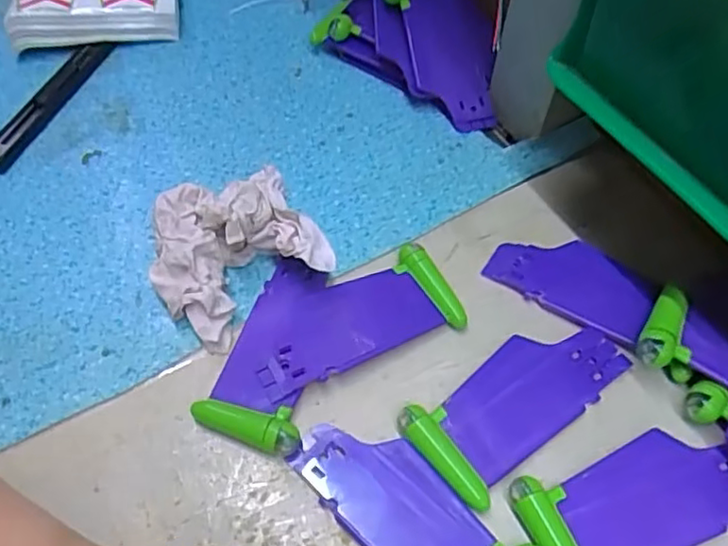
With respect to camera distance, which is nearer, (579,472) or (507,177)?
(579,472)

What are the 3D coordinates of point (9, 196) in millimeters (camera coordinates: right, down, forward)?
(-181, -39, 315)

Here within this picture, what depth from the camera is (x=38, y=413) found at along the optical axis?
253mm

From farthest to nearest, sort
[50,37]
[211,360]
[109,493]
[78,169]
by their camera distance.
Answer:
[50,37], [78,169], [211,360], [109,493]

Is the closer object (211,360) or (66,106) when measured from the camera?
(211,360)

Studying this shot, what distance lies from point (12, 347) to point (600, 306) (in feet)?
0.830

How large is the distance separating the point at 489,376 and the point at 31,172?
0.249 m

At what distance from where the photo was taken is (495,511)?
240mm

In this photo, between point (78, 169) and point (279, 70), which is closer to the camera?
point (78, 169)

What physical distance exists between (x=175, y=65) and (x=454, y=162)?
174 mm

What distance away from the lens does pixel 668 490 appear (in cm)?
24.6

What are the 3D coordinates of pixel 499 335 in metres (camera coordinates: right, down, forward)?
(0.056, 0.026, 0.281)

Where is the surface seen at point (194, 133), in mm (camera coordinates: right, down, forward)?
(-92, -75, 343)

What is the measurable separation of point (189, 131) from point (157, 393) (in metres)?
0.151

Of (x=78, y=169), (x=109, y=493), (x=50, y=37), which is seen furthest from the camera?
(x=50, y=37)

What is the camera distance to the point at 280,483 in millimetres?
244

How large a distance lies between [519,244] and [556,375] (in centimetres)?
6.5

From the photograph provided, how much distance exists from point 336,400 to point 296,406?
0.016 m

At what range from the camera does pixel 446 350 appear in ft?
0.907

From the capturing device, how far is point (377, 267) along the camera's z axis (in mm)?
295

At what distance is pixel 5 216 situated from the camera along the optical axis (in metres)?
0.307

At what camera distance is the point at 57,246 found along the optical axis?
0.983ft

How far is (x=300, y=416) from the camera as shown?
25.6 cm
